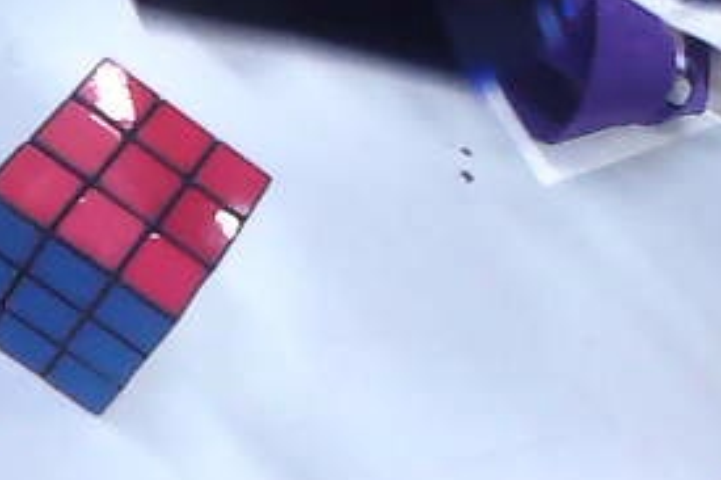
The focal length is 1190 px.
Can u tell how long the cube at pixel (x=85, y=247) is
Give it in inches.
At its longest, the cube at pixel (x=85, y=247) measures roughly 3.1 in.
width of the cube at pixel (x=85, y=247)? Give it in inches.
The cube at pixel (x=85, y=247) measures 2.1 in across.
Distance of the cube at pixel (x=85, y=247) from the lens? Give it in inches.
The distance between the lens and the cube at pixel (x=85, y=247) is 10.8 in.
